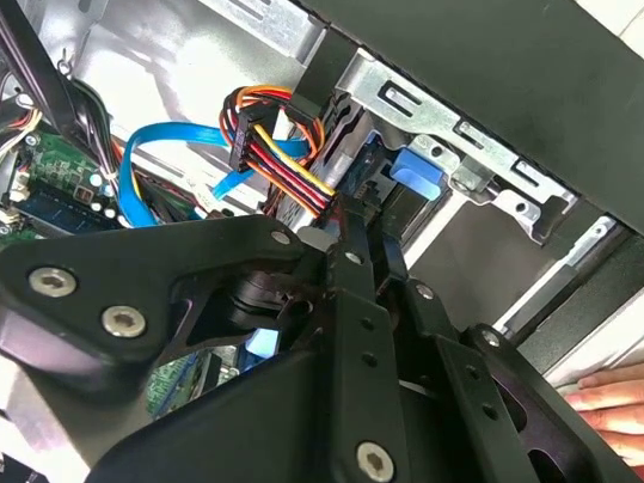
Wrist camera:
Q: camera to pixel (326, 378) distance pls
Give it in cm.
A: 7.5 cm
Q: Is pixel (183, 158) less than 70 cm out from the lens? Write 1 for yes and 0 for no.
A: 1
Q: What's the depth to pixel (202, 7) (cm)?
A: 27.2 cm
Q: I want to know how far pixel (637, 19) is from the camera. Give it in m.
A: 0.280 m
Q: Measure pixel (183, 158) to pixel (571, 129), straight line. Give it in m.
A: 0.246 m
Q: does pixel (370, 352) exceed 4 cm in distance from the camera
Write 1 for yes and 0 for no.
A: 1
